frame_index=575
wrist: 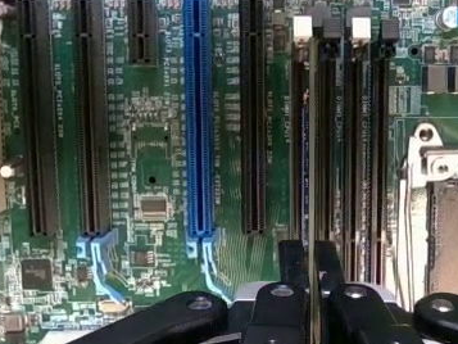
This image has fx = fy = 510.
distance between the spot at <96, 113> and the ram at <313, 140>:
8 centimetres
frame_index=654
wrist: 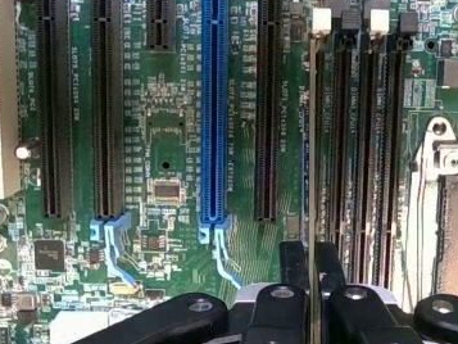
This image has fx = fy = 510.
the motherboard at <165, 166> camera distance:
20 centimetres
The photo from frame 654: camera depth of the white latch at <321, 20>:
17 centimetres
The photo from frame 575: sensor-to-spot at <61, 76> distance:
20 centimetres
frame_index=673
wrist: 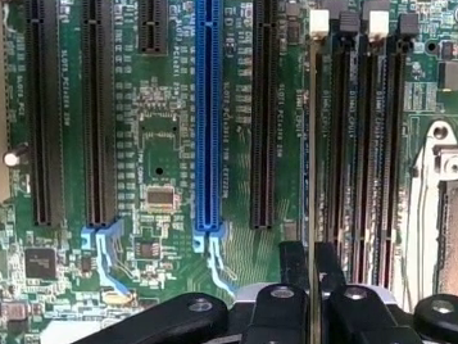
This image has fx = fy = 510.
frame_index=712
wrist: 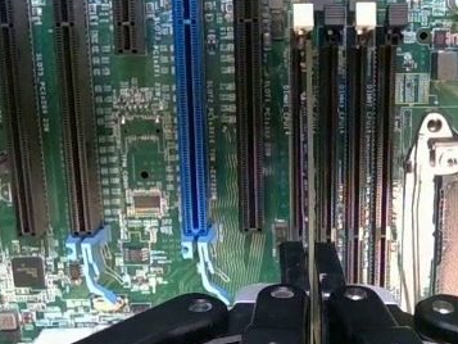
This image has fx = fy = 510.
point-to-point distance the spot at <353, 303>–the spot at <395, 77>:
10 centimetres
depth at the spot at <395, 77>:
18 centimetres
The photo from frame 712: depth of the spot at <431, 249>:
19 centimetres
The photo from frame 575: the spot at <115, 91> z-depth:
20 centimetres
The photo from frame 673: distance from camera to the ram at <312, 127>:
18 centimetres
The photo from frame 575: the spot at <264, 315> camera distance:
11 centimetres
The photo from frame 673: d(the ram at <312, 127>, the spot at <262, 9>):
5 centimetres
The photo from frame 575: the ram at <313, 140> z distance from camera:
19 centimetres
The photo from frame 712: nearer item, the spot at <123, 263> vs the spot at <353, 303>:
the spot at <353, 303>
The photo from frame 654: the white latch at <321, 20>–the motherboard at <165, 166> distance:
8 centimetres
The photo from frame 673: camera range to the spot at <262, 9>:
17 centimetres
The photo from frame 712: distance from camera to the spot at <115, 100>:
19 centimetres
